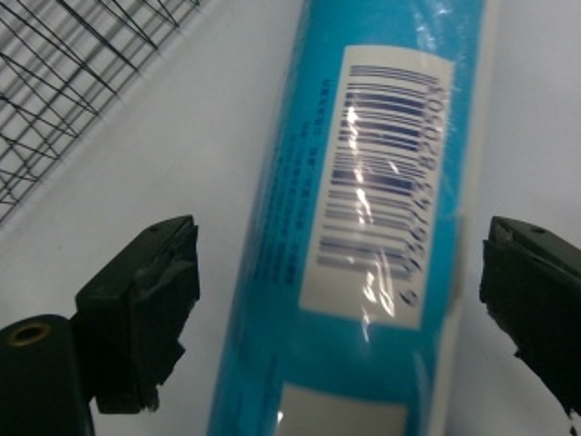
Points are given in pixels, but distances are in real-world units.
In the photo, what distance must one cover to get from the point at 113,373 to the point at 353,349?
1.99 inches

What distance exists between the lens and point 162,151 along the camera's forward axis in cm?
16.3

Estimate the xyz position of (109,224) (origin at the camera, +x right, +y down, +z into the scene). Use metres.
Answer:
(-0.073, 0.003, 0.163)

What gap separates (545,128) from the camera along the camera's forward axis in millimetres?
130

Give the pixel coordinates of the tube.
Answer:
(358, 227)

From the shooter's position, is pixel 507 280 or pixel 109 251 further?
pixel 109 251

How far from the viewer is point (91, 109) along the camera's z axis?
17.3 cm

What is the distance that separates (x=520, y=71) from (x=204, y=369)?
15.4 cm

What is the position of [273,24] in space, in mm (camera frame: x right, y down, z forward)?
(-7, -79, 161)

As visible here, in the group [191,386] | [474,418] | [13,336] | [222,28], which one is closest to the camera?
[13,336]

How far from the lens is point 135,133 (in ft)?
0.55

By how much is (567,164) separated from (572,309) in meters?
0.08

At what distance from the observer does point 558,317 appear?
0.07 metres

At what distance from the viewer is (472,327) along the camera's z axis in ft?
0.41

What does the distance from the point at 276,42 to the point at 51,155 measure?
108mm

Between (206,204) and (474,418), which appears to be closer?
(474,418)

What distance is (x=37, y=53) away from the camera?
7.30 inches

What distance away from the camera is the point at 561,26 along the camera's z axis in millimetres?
135
